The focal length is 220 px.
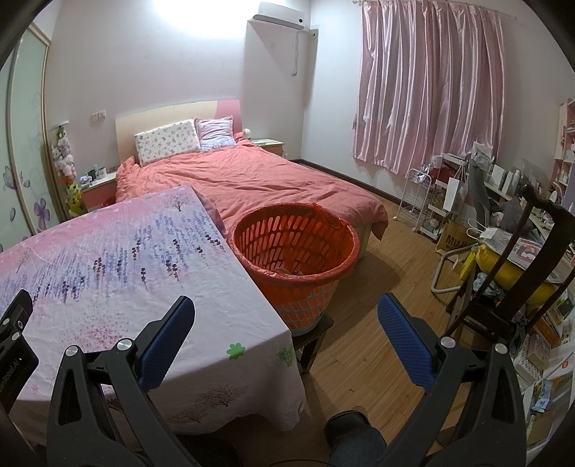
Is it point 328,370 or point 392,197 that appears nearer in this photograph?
point 328,370

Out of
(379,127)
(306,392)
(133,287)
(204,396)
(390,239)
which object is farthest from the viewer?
(379,127)

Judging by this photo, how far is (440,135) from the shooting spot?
160.4 centimetres

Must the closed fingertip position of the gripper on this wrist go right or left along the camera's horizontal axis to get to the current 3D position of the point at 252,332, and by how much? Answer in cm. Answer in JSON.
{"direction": "left", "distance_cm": 4.3}

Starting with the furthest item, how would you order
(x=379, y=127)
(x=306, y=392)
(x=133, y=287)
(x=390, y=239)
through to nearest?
(x=379, y=127) → (x=390, y=239) → (x=306, y=392) → (x=133, y=287)

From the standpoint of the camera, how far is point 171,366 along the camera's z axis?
189 millimetres

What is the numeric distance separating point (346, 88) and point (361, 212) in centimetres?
207.2

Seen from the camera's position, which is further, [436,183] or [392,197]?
[392,197]

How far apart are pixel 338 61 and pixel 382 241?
2.339 meters

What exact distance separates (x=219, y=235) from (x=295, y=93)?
9.856 ft

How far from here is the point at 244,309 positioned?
27.4 cm

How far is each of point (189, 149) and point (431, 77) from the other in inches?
97.58

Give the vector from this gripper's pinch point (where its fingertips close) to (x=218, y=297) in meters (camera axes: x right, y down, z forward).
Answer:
(-0.096, 0.052, 0.155)

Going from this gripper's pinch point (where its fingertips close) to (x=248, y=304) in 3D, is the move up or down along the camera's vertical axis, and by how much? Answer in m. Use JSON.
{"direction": "down", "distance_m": 0.058}

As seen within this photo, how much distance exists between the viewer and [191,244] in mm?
380

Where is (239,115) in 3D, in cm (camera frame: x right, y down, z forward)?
(-56.4, -136.5, 226.9)

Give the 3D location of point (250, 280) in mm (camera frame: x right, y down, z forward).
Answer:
(-56, 69, 321)

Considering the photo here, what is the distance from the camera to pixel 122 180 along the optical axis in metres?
1.361

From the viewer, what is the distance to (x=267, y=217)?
21.39 inches

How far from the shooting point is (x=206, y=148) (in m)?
2.009

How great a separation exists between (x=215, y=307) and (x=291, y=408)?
29.9 cm

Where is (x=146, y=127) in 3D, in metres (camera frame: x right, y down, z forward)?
(-1.396, -1.044, 1.679)

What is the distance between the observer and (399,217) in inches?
79.00

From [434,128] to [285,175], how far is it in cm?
158.8

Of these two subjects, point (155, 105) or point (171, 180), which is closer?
point (171, 180)

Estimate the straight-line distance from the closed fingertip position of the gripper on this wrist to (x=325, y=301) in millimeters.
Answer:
329

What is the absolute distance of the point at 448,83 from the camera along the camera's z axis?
1296 mm
